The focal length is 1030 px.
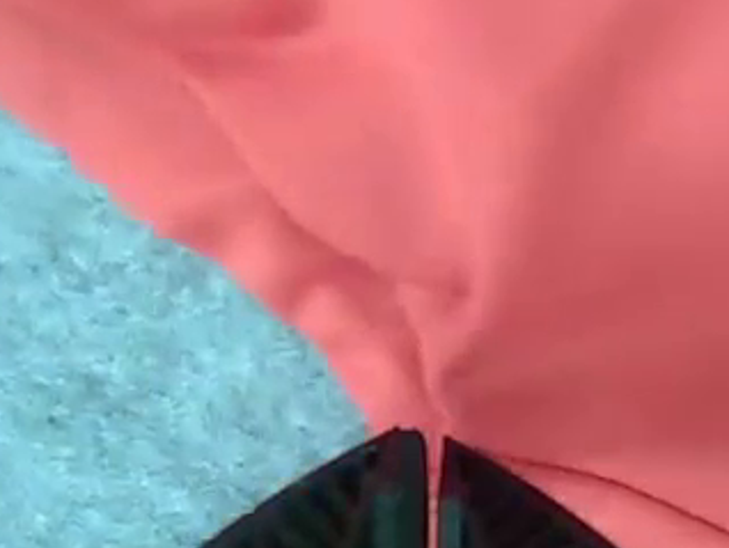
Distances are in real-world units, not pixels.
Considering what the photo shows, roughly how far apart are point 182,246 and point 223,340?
1.5 centimetres

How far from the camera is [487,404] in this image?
0.133 m

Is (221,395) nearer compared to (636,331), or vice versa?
(636,331)

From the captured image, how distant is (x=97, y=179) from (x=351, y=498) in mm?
52

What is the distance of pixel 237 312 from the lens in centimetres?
14.4

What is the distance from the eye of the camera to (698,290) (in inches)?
4.72

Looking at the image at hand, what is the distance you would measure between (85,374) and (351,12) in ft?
0.229

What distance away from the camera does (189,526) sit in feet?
0.552

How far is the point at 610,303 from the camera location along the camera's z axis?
12.2cm

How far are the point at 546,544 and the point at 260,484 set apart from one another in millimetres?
62

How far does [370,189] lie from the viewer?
12.6cm

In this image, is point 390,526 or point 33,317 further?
point 33,317

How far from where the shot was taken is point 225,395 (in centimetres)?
15.2

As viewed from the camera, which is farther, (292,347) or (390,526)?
(292,347)

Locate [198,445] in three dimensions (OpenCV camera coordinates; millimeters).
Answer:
(-25, 26, 158)

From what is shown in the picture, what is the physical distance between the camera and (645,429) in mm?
131

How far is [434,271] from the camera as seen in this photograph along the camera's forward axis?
127mm

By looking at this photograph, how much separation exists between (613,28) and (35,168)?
0.074 metres

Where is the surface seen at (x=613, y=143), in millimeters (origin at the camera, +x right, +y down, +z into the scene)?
(28, -15, 116)

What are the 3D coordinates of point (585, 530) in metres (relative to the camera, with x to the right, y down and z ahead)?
(0.024, 0.028, 0.112)
